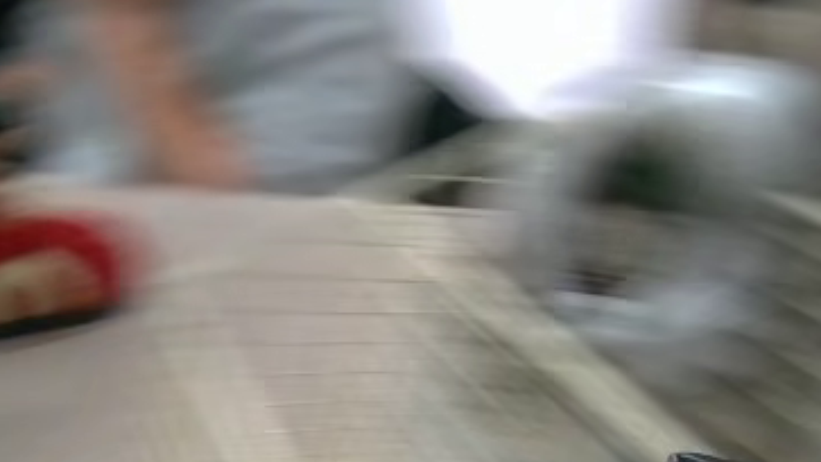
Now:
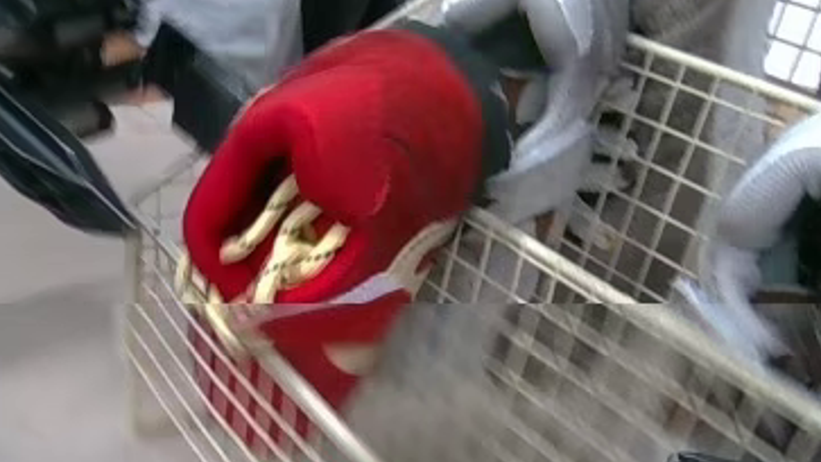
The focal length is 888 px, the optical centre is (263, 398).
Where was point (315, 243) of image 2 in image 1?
moved
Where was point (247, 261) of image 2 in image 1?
moved
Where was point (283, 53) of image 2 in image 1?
[374, 159]
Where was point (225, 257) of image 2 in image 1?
moved
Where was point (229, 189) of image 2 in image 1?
moved
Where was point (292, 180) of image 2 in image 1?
moved
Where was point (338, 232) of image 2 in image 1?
moved
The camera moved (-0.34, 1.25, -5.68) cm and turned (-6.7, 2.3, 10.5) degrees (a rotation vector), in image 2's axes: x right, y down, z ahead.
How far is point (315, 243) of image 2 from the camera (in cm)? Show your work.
Same point in image 1: it moved, so can't triangulate
Estimated depth ≈ 22.6 cm
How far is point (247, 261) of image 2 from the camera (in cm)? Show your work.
Same point in image 1: it moved, so can't triangulate
Estimated depth ≈ 23.8 cm
